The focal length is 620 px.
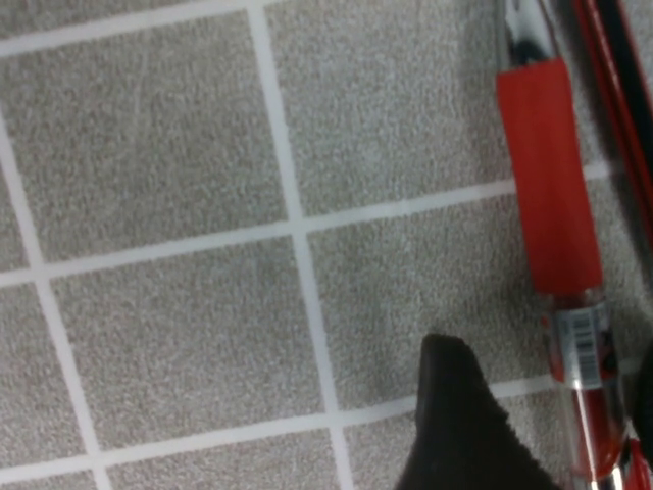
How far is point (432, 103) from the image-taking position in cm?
10.7

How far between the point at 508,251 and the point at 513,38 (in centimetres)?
3.7

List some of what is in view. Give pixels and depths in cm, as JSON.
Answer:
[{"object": "red pen", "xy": [550, 195], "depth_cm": 10.1}, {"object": "thinner pen", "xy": [612, 83], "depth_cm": 10.4}]

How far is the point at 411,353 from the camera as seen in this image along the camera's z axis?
0.117 metres

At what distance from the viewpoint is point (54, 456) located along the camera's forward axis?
12.1 centimetres

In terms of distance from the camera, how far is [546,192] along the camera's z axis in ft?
0.331

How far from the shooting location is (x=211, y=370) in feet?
0.386

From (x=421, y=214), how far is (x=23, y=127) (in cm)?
7.1

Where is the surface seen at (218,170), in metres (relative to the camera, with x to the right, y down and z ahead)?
(-0.018, -0.015, 0.110)

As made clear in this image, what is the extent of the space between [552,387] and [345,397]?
3.9 cm

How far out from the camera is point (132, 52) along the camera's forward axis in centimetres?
10.5

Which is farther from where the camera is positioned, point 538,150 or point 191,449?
point 191,449

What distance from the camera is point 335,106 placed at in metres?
0.107

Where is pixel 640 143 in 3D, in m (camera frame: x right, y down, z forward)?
(0.054, -0.019, 0.106)

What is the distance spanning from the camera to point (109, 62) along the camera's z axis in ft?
0.346

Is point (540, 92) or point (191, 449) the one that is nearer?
point (540, 92)
